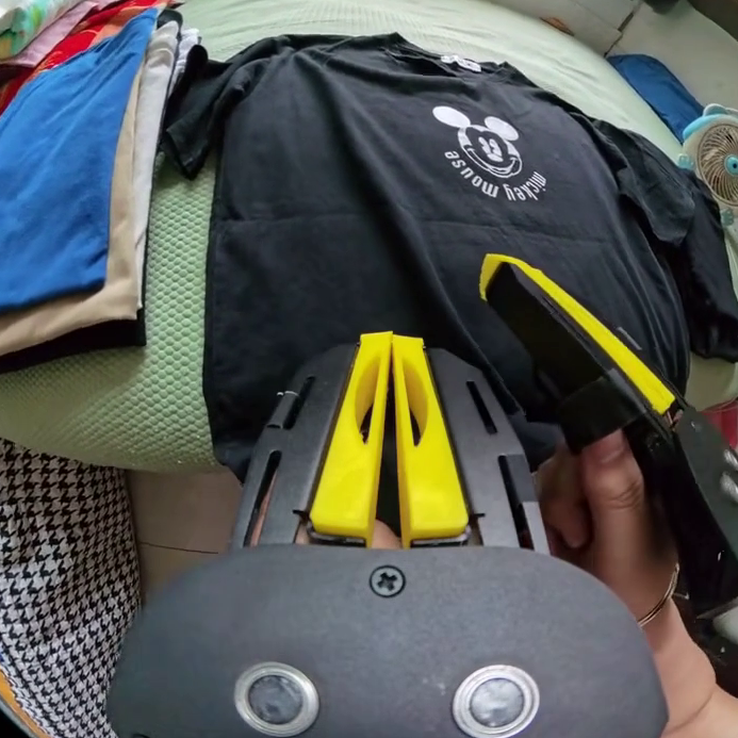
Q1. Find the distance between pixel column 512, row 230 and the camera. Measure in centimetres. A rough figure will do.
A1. It's 24 cm away.

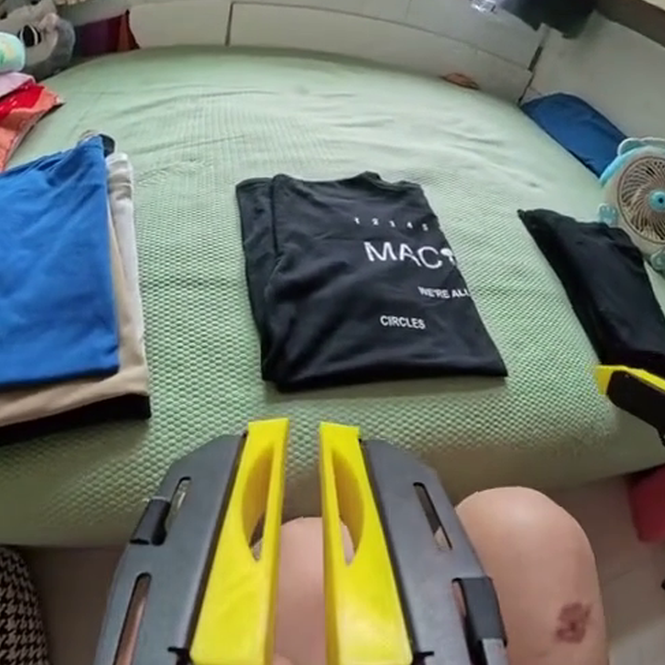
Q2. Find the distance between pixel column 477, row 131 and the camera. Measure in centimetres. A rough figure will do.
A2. It's 102 cm away.

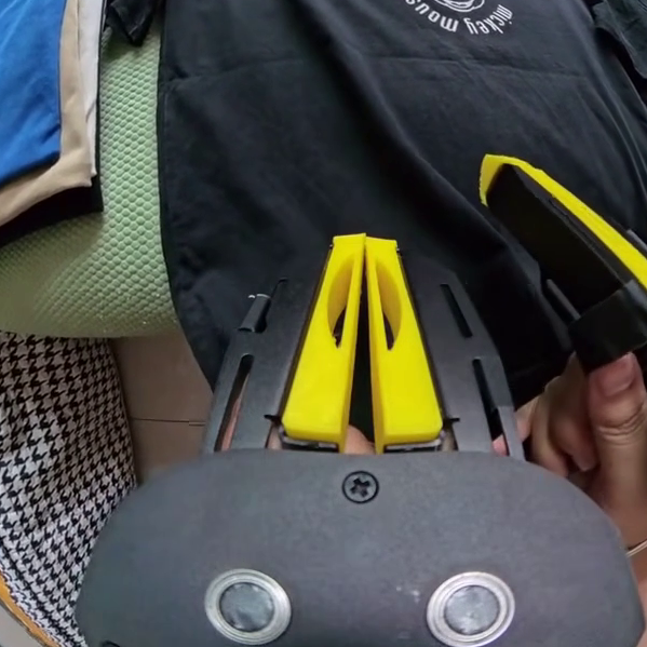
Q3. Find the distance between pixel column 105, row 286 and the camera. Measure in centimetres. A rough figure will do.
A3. It's 21 cm away.

